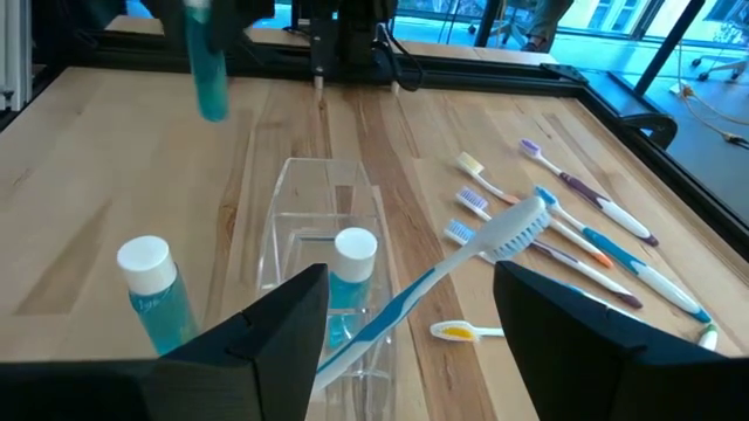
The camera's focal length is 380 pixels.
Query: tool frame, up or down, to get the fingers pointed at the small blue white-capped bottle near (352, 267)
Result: Down
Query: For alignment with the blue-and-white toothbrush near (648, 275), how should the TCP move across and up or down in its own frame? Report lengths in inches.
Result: Right by 8.9 inches, down by 4.6 inches
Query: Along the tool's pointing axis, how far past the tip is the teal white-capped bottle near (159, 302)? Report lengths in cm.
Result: 6.8 centimetres
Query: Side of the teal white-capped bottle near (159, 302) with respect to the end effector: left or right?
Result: Left
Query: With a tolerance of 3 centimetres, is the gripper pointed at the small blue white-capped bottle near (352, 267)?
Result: No
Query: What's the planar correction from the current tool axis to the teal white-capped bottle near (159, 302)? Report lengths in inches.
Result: Left by 4.9 inches, down by 2.2 inches
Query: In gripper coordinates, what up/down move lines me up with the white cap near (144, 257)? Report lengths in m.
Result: Down by 0.029 metres
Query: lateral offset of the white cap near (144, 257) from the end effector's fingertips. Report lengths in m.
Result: Left by 0.125 metres
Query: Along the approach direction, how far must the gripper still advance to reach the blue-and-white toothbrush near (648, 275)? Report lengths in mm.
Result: 197 millimetres
